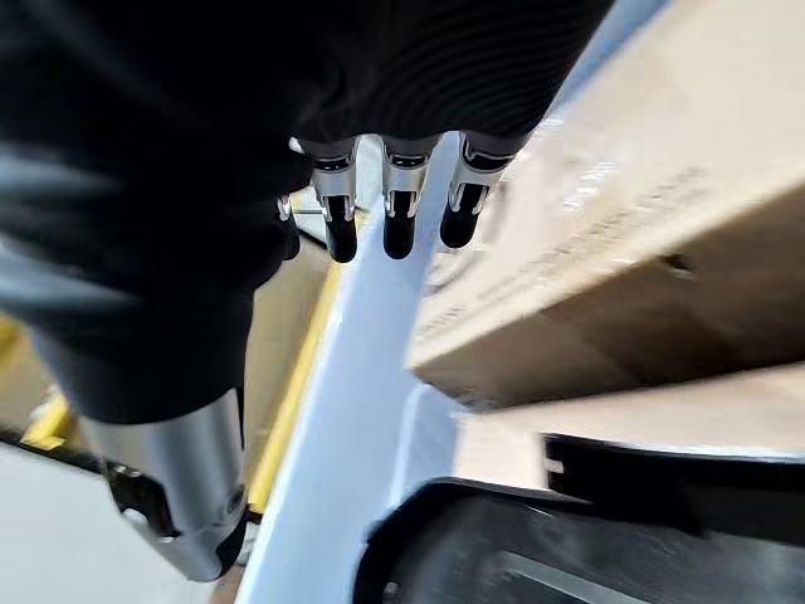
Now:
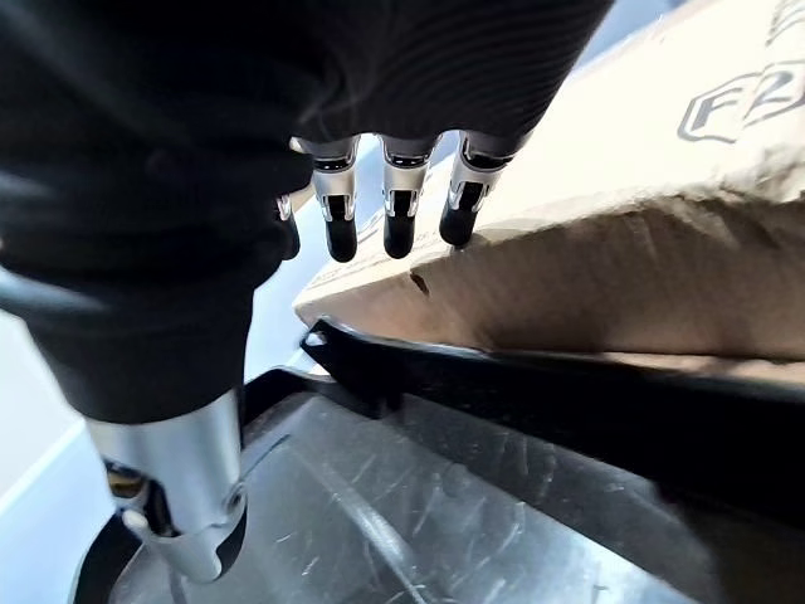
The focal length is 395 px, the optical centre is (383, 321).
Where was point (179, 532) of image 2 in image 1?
on the gripper
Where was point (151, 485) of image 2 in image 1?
on the gripper
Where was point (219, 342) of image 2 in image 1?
on the gripper
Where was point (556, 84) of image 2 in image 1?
on the gripper
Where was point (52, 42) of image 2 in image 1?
on the gripper
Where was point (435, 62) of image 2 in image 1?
on the gripper
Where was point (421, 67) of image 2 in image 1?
on the gripper
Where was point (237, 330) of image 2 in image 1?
on the gripper
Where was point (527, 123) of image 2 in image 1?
on the gripper
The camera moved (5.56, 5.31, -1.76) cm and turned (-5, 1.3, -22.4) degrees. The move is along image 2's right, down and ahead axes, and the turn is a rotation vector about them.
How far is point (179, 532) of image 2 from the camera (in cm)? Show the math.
Same point in image 1: it moves with the camera, so can't triangulate
Estimated depth: about 8.0 cm
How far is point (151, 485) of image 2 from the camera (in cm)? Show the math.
Same point in image 1: it moves with the camera, so can't triangulate
Estimated depth: about 7.2 cm
